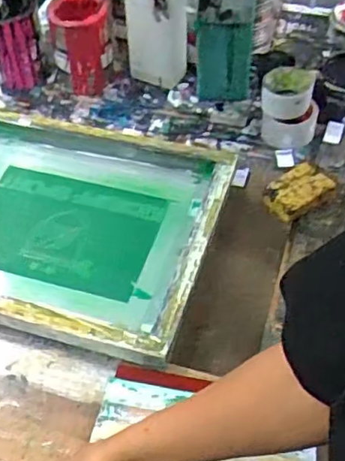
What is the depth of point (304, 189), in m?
0.94
